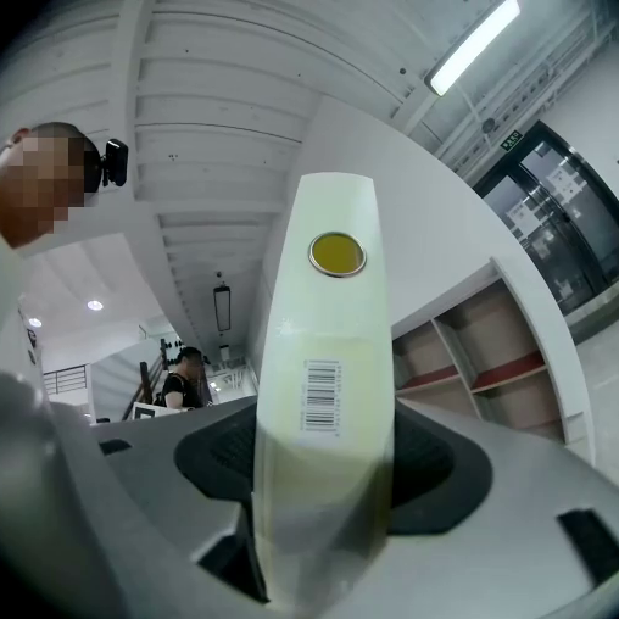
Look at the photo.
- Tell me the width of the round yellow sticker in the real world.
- Looks like 0.031 m.
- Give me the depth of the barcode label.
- 0.074 m, roughly.
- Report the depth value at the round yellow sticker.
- Roughly 0.100 m from the viewpoint.
